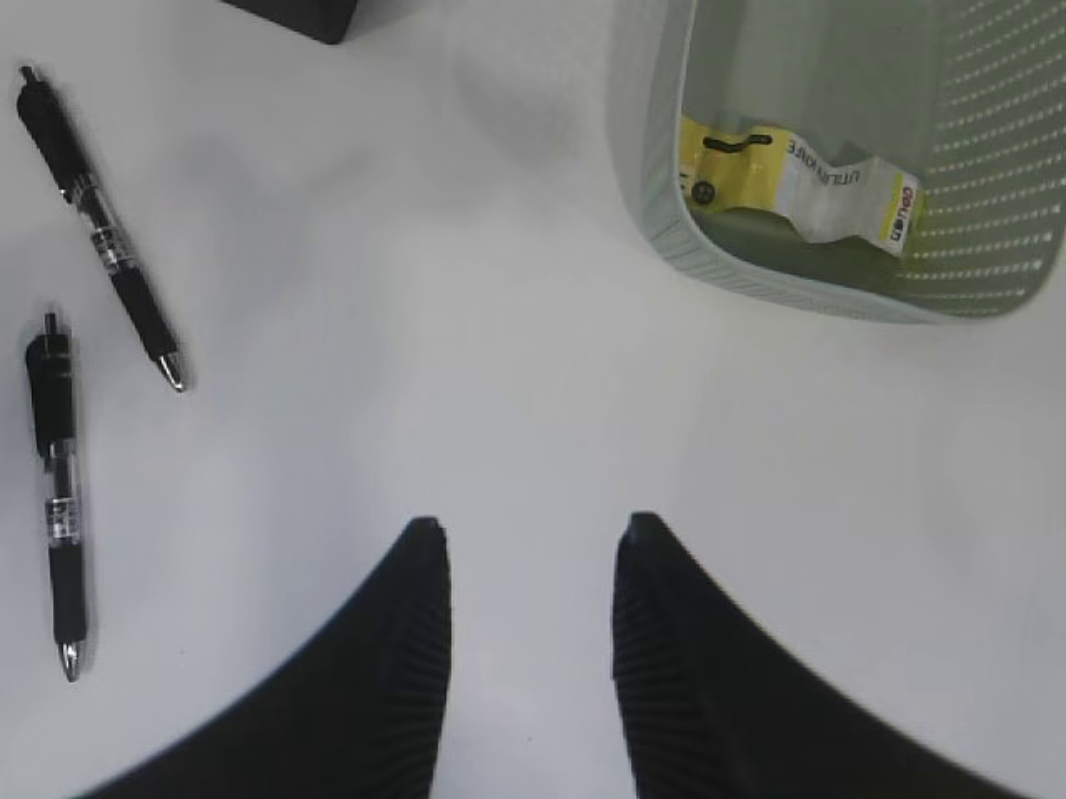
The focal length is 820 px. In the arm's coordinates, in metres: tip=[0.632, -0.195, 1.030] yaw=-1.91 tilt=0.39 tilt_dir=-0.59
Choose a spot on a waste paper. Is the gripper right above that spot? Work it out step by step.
Waste paper: pixel (798, 172)
Going straight down, the gripper lands at: (463, 399)
Error right in the picture ≈ 0.145 m
Error up in the picture ≈ 0.099 m
Picture right, in the arm's axes = (cos(yaw), sin(yaw)) = (cos(-1.91), sin(-1.91)) = (-0.333, -0.943)
Picture up, in the arm's axes = (-sin(yaw), cos(yaw)) = (0.943, -0.333)
Move = error right × picture right + error up × picture up = 0.145 × (-0.333, -0.943) + 0.099 × (0.943, -0.333) = (0.045, -0.170) m
Target = tip + move = (0.632, -0.195) + (0.045, -0.170) = (0.677, -0.365) m
Length of the move = √(0.045² + (-0.170)²) = 0.176 m
Lined up (within 0.02 m)? 0.176 ≥ 0.02, so no
